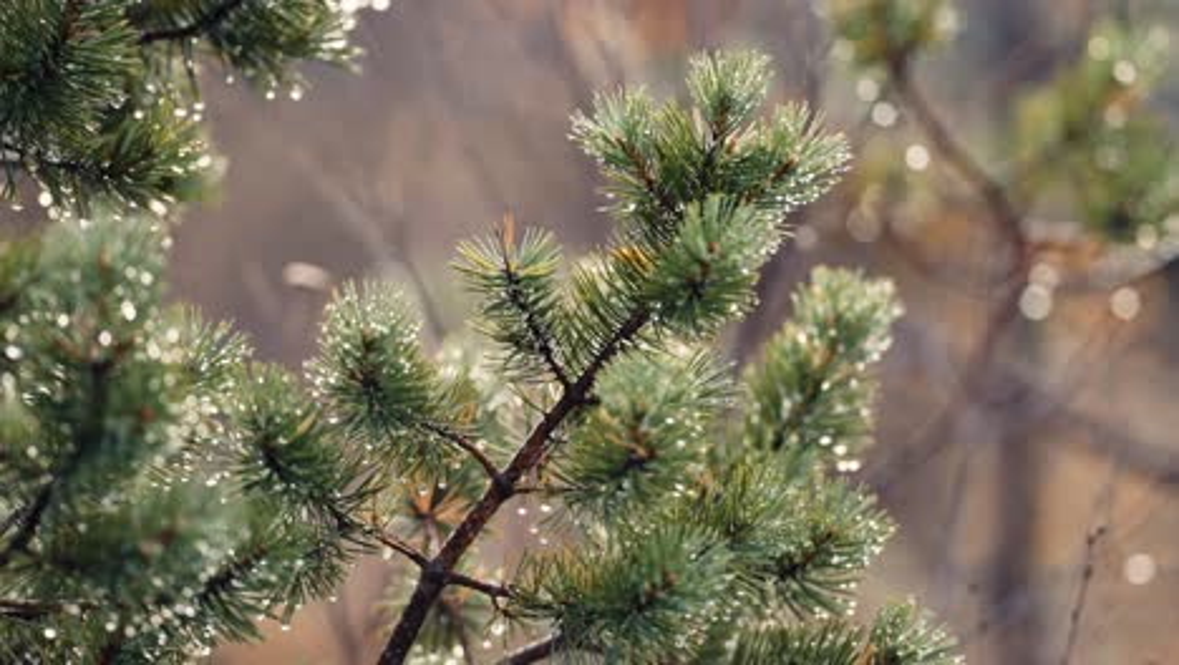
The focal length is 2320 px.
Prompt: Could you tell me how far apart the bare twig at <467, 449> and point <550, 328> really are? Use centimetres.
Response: 7.8 centimetres

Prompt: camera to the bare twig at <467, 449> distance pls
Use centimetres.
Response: 116.9 centimetres

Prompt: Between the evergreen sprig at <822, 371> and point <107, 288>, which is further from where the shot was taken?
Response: The evergreen sprig at <822, 371>

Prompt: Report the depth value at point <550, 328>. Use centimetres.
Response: 114.3 centimetres

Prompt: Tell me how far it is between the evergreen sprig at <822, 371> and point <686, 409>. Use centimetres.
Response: 17.4 centimetres

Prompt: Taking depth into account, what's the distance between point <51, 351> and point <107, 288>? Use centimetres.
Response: 3.7 centimetres

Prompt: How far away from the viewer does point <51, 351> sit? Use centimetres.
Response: 100.8 centimetres

